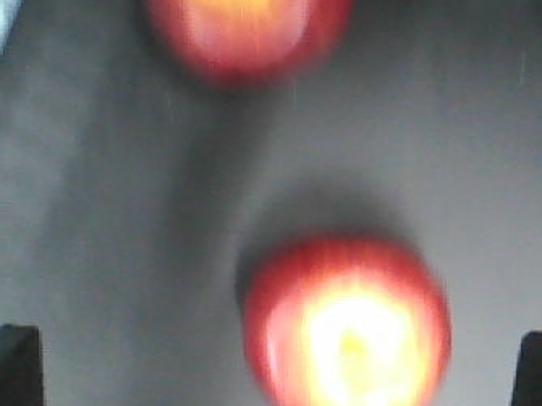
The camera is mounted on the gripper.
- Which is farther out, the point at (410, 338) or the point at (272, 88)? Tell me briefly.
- The point at (272, 88), by depth.
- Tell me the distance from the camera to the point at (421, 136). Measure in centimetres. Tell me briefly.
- Roughly 34.6 cm from the viewpoint.
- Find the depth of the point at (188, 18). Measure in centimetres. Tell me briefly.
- Somewhere near 28.3 cm.
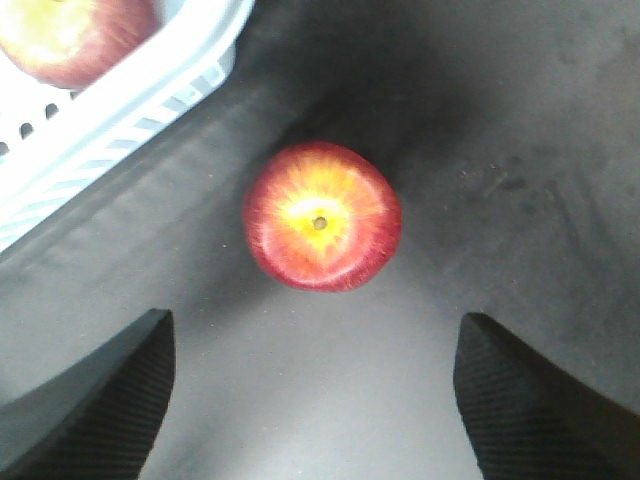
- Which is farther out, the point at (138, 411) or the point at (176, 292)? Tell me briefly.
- The point at (176, 292), by depth.
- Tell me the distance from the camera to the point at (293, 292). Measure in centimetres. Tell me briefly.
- Roughly 30.2 cm from the viewpoint.
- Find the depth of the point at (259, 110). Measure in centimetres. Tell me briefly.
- Somewhere near 29.4 cm.
